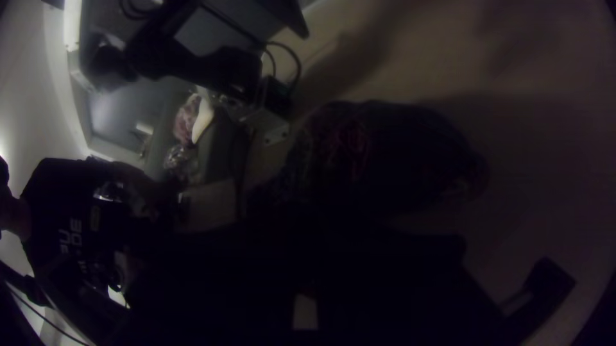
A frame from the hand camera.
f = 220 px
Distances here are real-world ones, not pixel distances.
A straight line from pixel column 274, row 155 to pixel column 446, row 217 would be 25cm long.
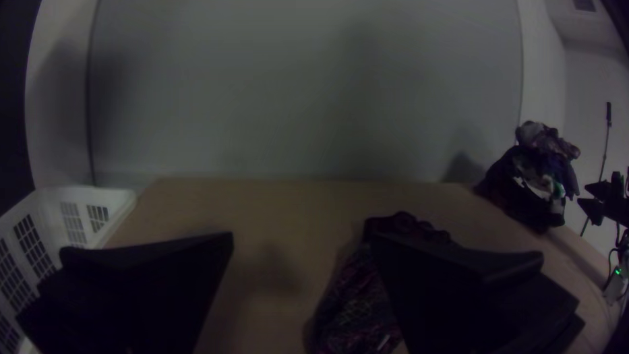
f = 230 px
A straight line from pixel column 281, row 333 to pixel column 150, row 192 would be 39cm long.
